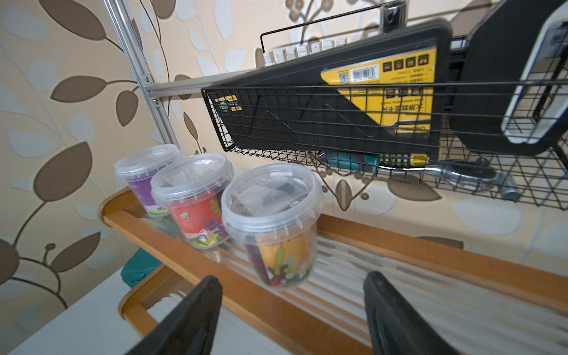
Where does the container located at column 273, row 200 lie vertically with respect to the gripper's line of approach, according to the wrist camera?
Up by 14 mm
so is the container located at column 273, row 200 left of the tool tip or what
Yes
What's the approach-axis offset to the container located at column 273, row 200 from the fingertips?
48 mm
